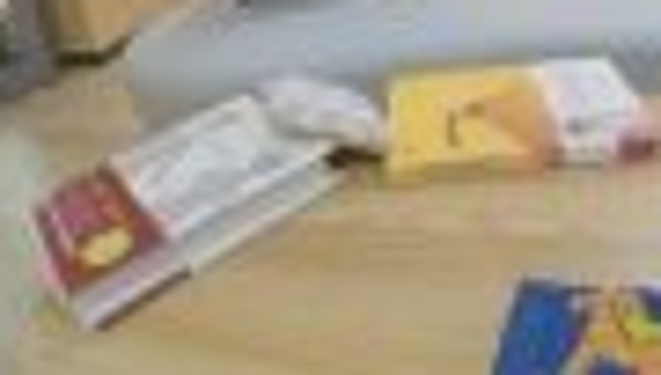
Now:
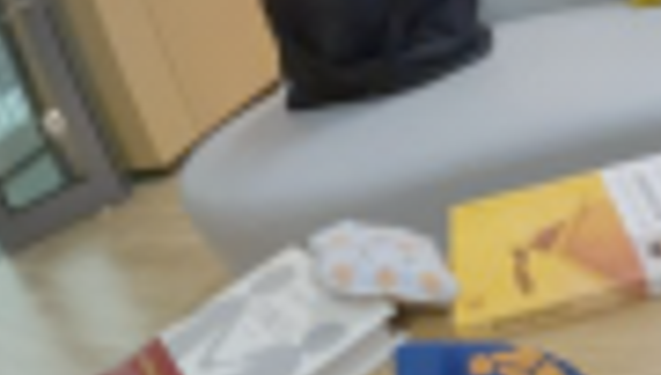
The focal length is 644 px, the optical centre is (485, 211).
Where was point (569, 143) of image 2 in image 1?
[500, 54]
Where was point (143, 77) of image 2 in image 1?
out of view
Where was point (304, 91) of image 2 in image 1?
out of view
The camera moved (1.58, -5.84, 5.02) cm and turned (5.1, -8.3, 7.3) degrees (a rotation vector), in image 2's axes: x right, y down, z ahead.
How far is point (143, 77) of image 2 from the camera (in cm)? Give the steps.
In image 1: out of view, so can't triangulate
Depth ≈ 210.5 cm
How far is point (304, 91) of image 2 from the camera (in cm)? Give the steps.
In image 1: out of view, so can't triangulate
Depth ≈ 107.1 cm
